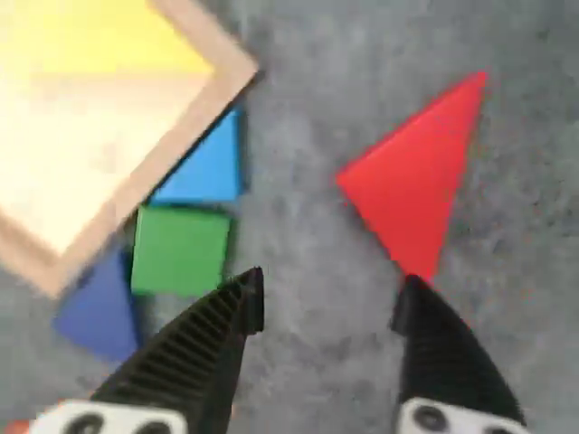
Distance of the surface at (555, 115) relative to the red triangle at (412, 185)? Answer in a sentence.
Measured point to point, the red triangle at (412, 185) and the surface at (555, 115) are 6.3 cm apart.

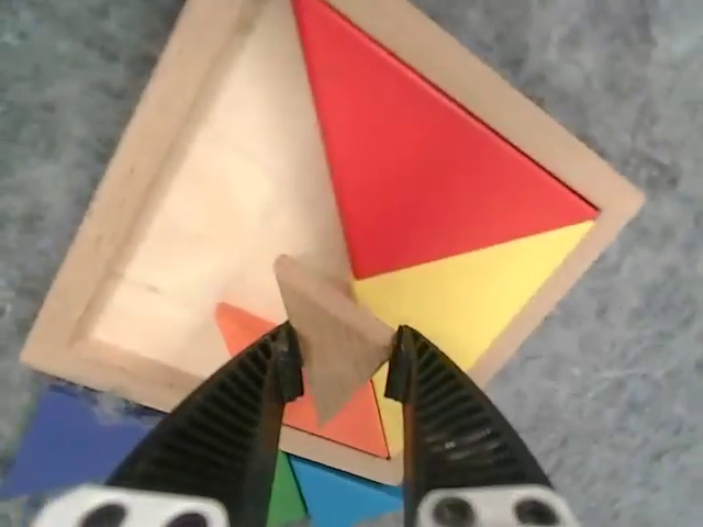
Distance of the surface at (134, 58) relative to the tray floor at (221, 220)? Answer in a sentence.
Measured point to point, the tray floor at (221, 220) and the surface at (134, 58) are 4.1 cm apart.

